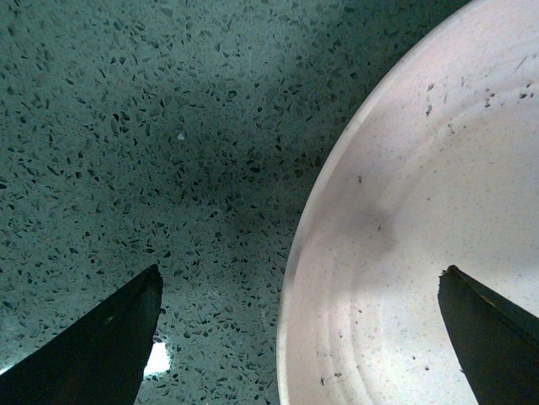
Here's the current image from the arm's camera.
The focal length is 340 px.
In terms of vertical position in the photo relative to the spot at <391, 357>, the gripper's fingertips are further up.
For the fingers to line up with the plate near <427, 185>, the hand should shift 4.7 centimetres right.
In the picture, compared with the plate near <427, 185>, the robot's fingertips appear lower.
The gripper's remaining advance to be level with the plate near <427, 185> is 2.8 centimetres.
